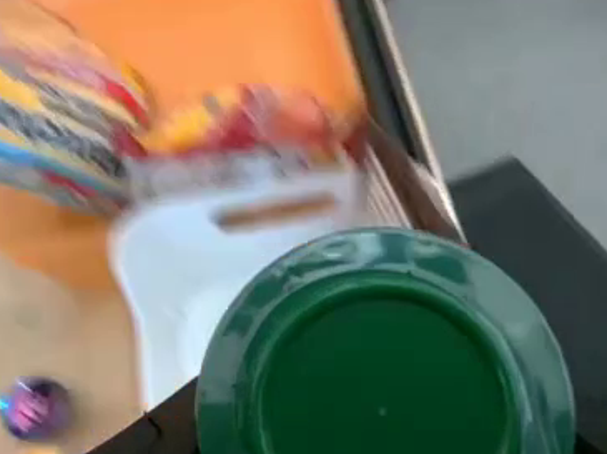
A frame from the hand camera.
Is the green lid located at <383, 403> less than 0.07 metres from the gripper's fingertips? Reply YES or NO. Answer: YES
